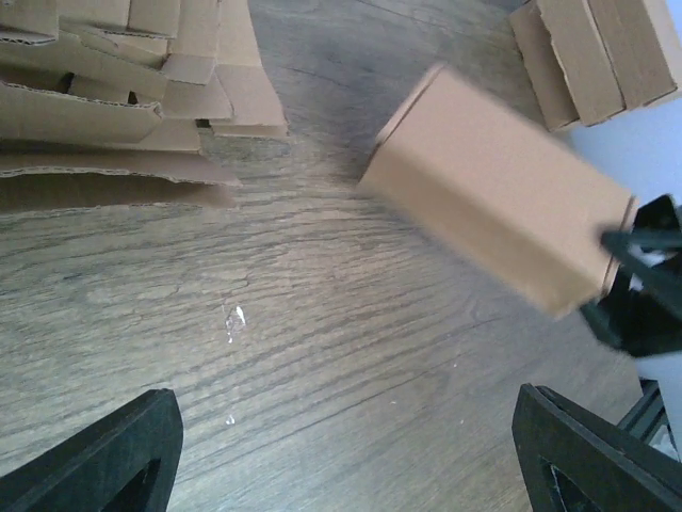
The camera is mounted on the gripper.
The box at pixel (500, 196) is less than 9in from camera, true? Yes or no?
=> No.
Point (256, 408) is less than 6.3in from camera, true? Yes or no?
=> No.
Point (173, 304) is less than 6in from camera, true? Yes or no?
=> No.
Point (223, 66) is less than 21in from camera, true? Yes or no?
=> Yes.
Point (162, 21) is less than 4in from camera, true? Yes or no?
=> No.
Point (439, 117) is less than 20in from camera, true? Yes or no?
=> Yes.
